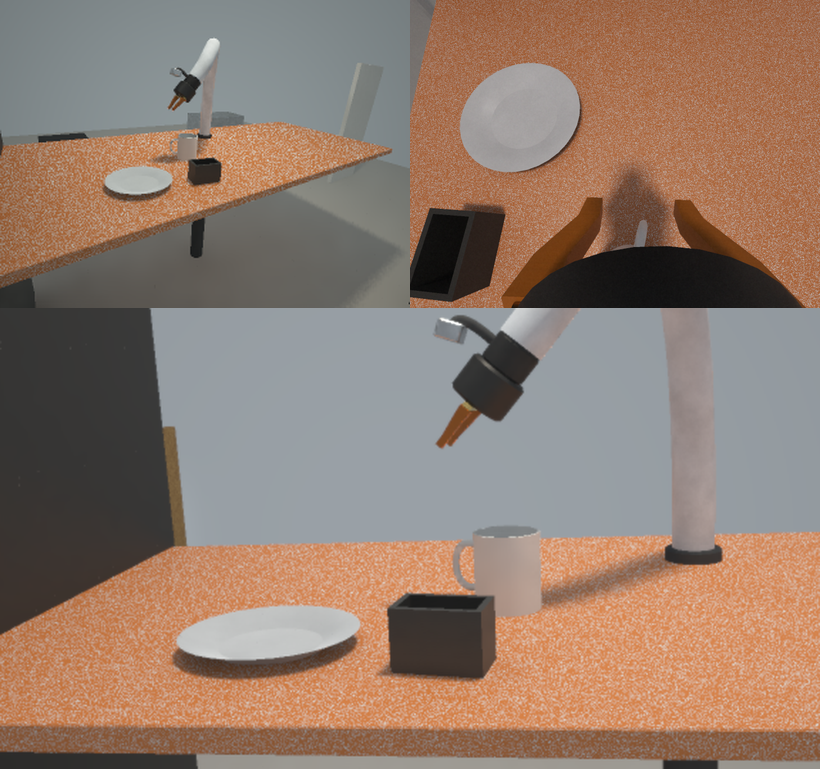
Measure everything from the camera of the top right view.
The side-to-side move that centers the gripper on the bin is 264 mm left.
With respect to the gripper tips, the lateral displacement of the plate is 205 mm left.
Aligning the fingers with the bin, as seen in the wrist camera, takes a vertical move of 168 mm down.
